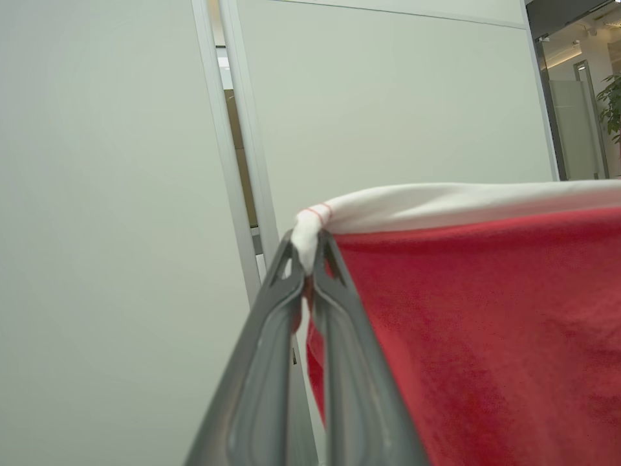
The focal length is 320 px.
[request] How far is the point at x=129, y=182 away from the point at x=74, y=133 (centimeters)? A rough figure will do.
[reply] Around 12cm.
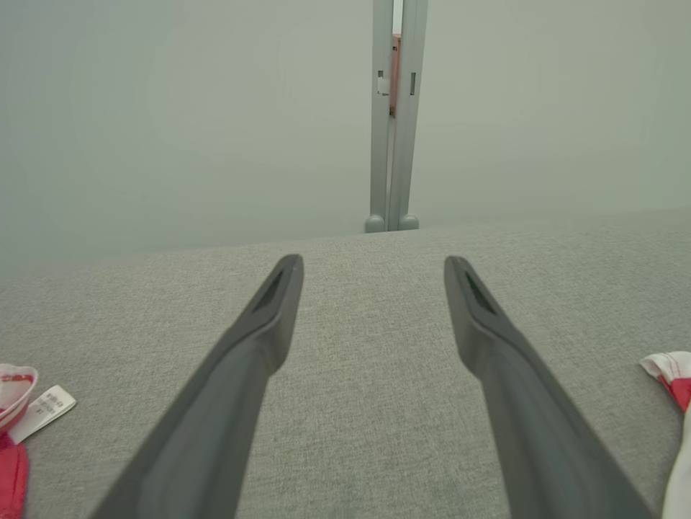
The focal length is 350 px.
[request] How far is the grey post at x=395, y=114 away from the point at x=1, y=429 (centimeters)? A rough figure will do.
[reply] Around 59cm.
